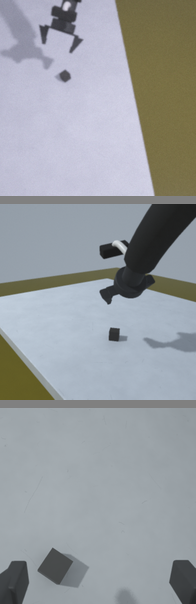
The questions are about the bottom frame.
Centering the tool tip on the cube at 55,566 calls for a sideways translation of 1.4 in left.
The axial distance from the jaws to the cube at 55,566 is 2.9 in.
